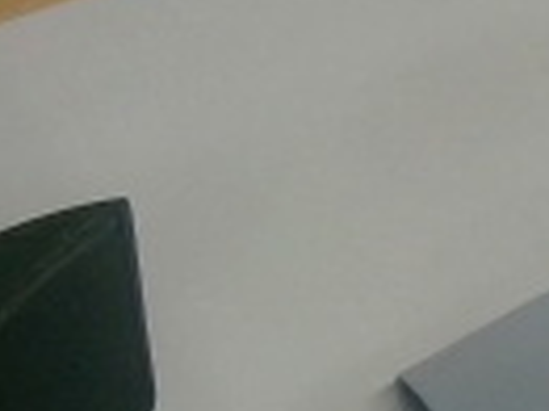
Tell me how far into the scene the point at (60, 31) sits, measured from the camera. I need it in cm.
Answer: 41.2 cm
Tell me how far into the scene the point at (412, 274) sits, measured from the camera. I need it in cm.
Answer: 31.0 cm
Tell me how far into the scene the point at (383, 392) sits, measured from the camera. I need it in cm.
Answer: 28.1 cm
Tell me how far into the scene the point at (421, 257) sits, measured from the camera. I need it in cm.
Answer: 31.4 cm
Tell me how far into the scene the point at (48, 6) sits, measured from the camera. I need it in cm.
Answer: 45.9 cm
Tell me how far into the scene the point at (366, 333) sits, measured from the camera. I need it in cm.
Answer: 29.6 cm
